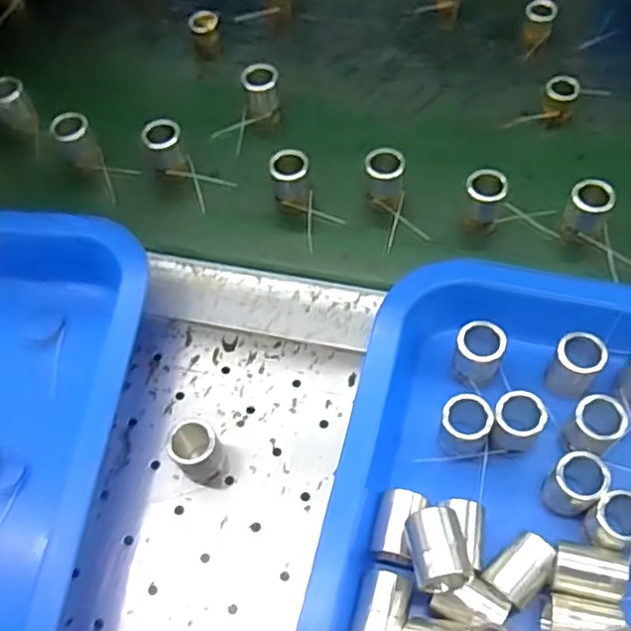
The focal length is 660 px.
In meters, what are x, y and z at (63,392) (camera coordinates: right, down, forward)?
(-0.133, 0.043, 0.352)

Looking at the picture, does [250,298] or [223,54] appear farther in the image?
[223,54]

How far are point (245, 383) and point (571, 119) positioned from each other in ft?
0.918

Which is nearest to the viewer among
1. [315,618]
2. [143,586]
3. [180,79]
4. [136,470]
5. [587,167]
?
[315,618]

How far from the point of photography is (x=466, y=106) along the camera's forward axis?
461 mm

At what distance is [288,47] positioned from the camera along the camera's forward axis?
0.496m

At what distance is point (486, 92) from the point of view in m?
0.465

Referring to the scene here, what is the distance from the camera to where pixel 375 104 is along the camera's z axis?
466 millimetres

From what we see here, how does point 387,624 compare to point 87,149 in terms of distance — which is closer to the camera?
point 387,624

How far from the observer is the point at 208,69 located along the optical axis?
49.8 cm

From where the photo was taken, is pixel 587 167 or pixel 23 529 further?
pixel 587 167

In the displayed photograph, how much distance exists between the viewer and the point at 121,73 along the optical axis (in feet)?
1.631

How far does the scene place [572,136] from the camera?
1.449 ft

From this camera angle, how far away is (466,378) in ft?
1.075

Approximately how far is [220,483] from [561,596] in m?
0.167

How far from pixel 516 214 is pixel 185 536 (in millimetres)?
262

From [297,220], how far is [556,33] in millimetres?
235

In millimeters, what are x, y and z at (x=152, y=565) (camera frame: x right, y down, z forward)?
(-78, 120, 303)

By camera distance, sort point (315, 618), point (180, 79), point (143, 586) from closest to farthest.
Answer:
point (315, 618) < point (143, 586) < point (180, 79)

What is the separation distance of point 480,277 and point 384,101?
18.4 cm

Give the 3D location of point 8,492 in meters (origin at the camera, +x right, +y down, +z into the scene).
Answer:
(-0.153, 0.090, 0.324)

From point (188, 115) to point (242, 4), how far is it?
117 millimetres

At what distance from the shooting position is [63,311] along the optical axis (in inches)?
14.57
